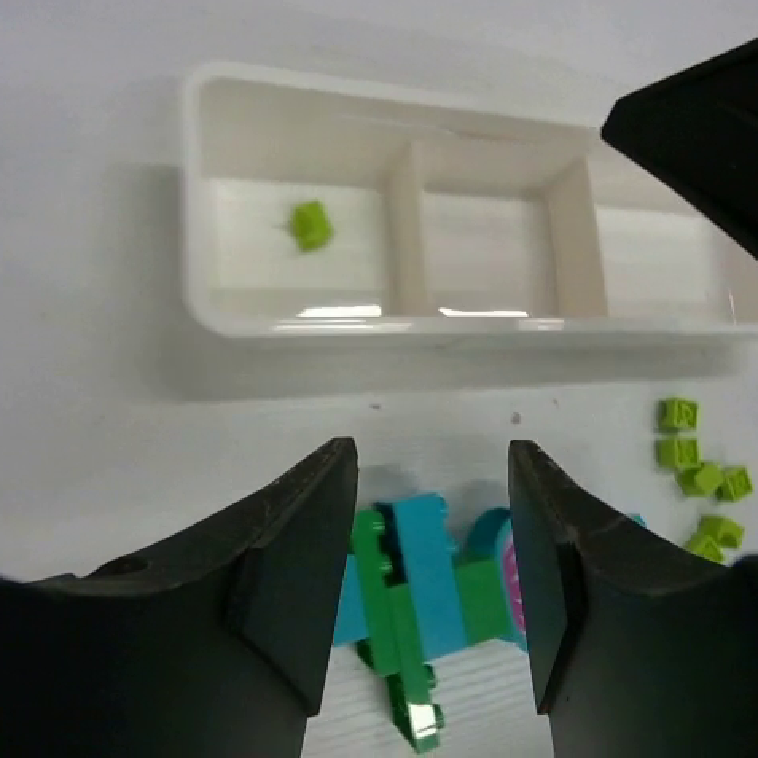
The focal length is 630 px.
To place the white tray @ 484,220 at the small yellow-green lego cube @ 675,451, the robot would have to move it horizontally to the right in the image.
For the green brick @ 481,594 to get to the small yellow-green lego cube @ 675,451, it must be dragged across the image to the right.
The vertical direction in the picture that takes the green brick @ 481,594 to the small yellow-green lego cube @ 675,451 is up.
